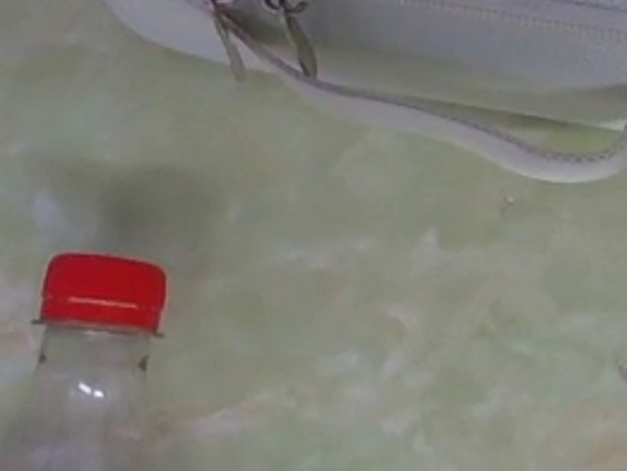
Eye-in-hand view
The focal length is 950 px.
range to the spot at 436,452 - 26.6 centimeters
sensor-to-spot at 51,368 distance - 28.8 centimeters
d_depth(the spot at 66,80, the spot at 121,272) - 5.9 centimeters
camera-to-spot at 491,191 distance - 27.6 centimeters
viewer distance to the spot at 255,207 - 28.8 centimeters
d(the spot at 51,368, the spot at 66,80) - 8.9 centimeters
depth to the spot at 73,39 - 30.9 centimeters
